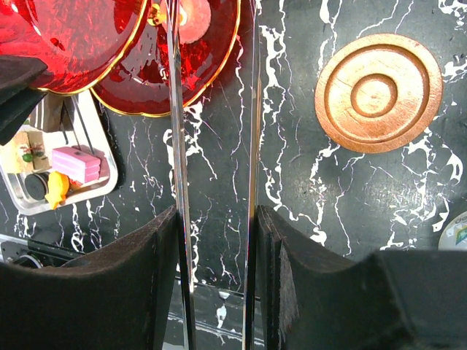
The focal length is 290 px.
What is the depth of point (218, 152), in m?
0.352
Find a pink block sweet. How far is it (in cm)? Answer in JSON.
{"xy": [80, 165], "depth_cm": 40.3}
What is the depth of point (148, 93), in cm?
35.0
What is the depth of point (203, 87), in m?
0.320
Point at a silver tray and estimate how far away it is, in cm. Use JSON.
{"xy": [83, 133], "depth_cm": 42.5}
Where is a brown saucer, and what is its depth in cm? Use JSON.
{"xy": [378, 95], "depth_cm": 27.1}
